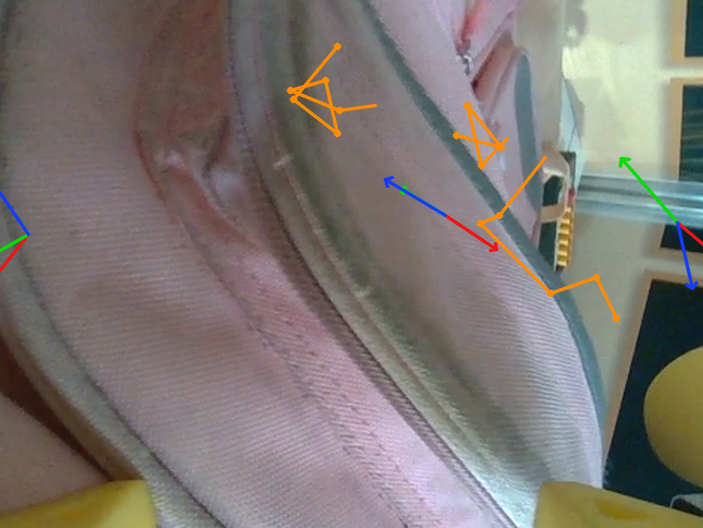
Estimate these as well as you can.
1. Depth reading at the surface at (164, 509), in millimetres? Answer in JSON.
{"result_mm": 85}
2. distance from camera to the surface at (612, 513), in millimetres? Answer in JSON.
{"result_mm": 78}
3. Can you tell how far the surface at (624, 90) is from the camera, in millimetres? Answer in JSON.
{"result_mm": 628}
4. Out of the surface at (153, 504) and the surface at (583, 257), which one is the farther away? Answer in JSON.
{"result": "surface at (583, 257)"}
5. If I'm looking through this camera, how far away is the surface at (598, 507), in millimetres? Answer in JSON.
{"result_mm": 80}
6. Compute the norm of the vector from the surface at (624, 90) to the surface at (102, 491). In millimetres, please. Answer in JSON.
{"result_mm": 666}
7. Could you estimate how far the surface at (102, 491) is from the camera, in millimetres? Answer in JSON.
{"result_mm": 81}
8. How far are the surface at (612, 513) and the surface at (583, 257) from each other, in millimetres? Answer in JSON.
{"result_mm": 800}
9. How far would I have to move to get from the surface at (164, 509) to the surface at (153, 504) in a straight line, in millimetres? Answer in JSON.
{"result_mm": 4}
